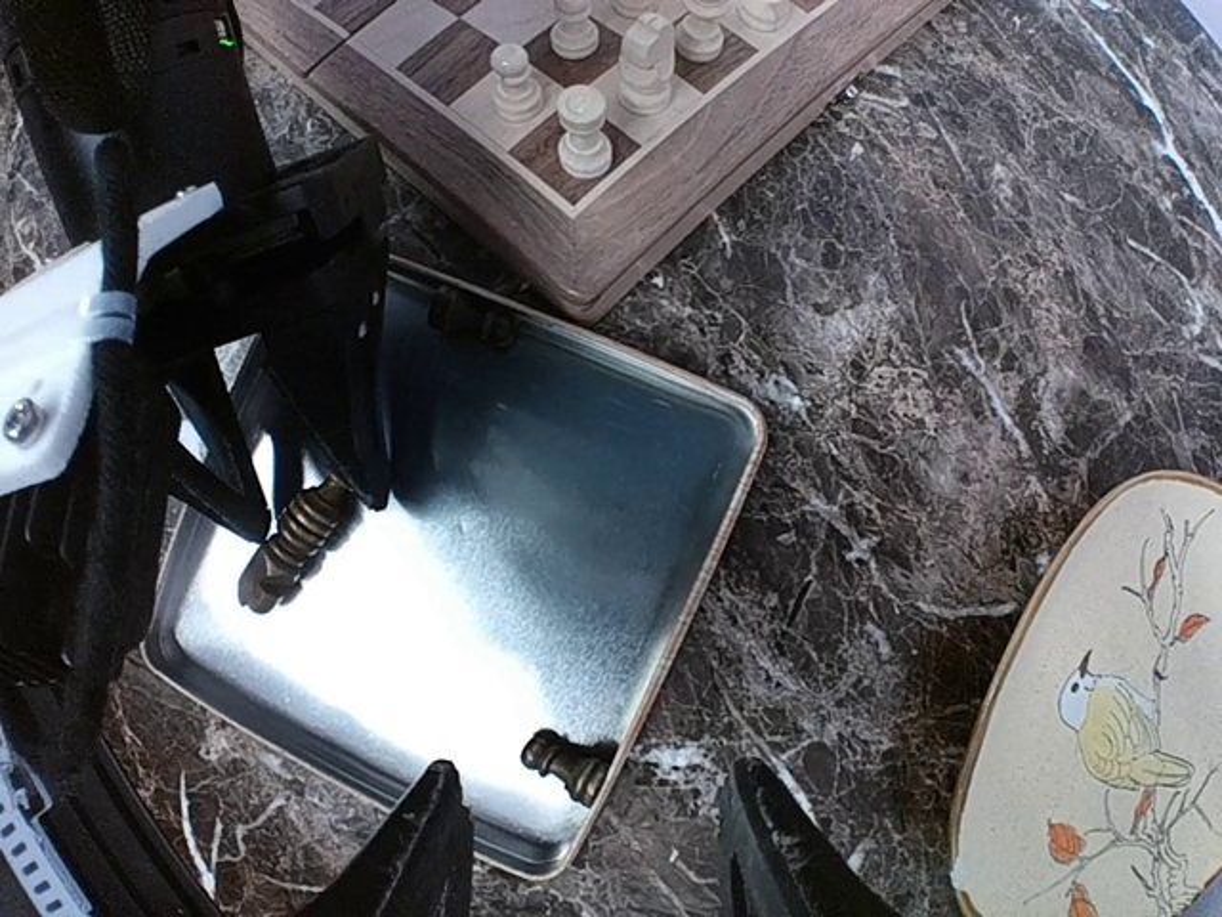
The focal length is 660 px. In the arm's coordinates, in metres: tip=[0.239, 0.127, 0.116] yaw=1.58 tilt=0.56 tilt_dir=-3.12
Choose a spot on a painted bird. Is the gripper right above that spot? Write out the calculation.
Painted bird: at (1110, 715)
Where the gripper would land: (601, 662)
Gap right in the image ≈ 0.193 m
Gap up in the image ≈ -0.037 m
Image right, in the arm's axes = (cos(yaw), sin(yaw)) = (cos(1.58), sin(1.58)) = (-0.009, 1.000)
Image up, in the arm's axes = (-sin(yaw), cos(yaw)) = (-1.000, -0.009)
Move = gap right · image right + gap up · image up = 0.193 · (-0.009, 1.000) + (-0.037) · (-1.000, -0.009) = (0.035, 0.193) m
Goal = tip + move = (0.239, 0.127) + (0.035, 0.193) = (0.274, 0.320) m
Distance to move = √(0.035² + 0.193²) = 0.196 m
Lined up (within 0.02 m)? 0.196 ≥ 0.02, so no
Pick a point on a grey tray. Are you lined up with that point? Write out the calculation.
Grey tray: at (520, 597)
Where the gripper would land: (601, 662)
Gap right in the image ≈ -0.026 m
Gap up in the image ≈ 0.020 m
Image right, in the arm's axes = (cos(yaw), sin(yaw)) = (cos(1.58), sin(1.58)) = (-0.009, 1.000)
Image up, in the arm's axes = (-sin(yaw), cos(yaw)) = (-1.000, -0.009)
Move = gap right · image right + gap up · image up = -0.026 · (-0.009, 1.000) + 0.020 · (-1.000, -0.009) = (-0.020, -0.026) m
Goal = tip + move = (0.239, 0.127) + (-0.020, -0.026) = (0.219, 0.101) m
Distance to move = √((-0.020)² + (-0.026)²) = 0.033 m
Lined up (within 0.02 m)? 0.033 ≥ 0.02, so no
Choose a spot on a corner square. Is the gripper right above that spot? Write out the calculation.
Corner square: at (451, 62)
Where the gripper would land: (601, 662)
Gap right in the image ≈ -0.050 m
Gap up in the image ≈ 0.200 m
Image right, in the arm's axes = (cos(yaw), sin(yaw)) = (cos(1.58), sin(1.58)) = (-0.009, 1.000)
Image up, in the arm's axes = (-sin(yaw), cos(yaw)) = (-1.000, -0.009)
Move = gap right · image right + gap up · image up = -0.050 · (-0.009, 1.000) + 0.200 · (-1.000, -0.009) = (-0.200, -0.052) m
Goal = tip + move = (0.239, 0.127) + (-0.200, -0.052) = (0.039, 0.075) m
Distance to move = √((-0.200)² + (-0.052)²) = 0.207 m
Lined up (within 0.02 m)? 0.207 ≥ 0.02, so no
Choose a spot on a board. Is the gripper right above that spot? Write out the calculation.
Board: at (401, 67)
Where the gripper would land: (601, 662)
Gap right in the image ≈ -0.068 m
Gap up in the image ≈ 0.201 m
Image right, in the arm's axes = (cos(yaw), sin(yaw)) = (cos(1.58), sin(1.58)) = (-0.009, 1.000)
Image up, in the arm's axes = (-sin(yaw), cos(yaw)) = (-1.000, -0.009)
Move = gap right · image right + gap up · image up = -0.068 · (-0.009, 1.000) + 0.201 · (-1.000, -0.009) = (-0.200, -0.070) m
Goal = tip + move = (0.239, 0.127) + (-0.200, -0.070) = (0.039, 0.057) m
Distance to move = √((-0.200)² + (-0.070)²) = 0.212 m
Lined up (within 0.02 m)? 0.212 ≥ 0.02, so no
